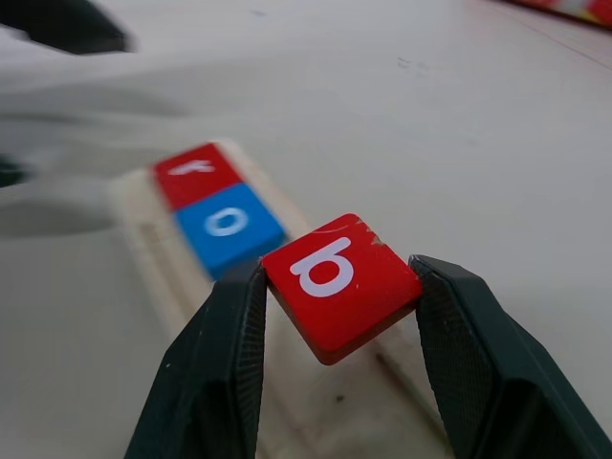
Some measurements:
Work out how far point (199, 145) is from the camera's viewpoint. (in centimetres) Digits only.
17.6
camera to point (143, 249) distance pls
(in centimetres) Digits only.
14.2
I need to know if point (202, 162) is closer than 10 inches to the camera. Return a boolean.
true
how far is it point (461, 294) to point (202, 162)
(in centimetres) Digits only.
11.3
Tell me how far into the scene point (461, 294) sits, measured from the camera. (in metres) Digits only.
0.077
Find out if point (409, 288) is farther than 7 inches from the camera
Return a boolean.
false
